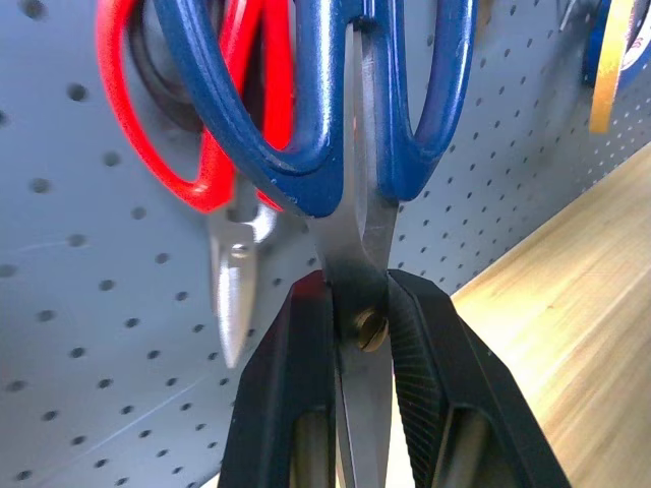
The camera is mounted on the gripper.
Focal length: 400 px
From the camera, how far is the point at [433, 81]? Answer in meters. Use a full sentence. The camera is separated from the point at [433, 81] by 0.096 metres.
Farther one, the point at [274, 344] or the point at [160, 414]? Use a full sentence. Of the two, the point at [274, 344] and the point at [160, 414], the farther is the point at [160, 414].
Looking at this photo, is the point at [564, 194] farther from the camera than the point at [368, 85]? yes
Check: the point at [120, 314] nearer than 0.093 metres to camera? no
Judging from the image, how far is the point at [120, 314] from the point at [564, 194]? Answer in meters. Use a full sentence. From the point at [120, 314] to the point at [564, 194] it is 0.417 metres.
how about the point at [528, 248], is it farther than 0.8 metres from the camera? no
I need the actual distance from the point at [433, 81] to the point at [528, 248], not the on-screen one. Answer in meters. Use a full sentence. The point at [433, 81] and the point at [528, 248] sit about 0.340 metres from each other.
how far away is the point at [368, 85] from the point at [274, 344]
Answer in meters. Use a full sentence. The distance from the point at [274, 344] to the point at [368, 85] is 0.055 metres.
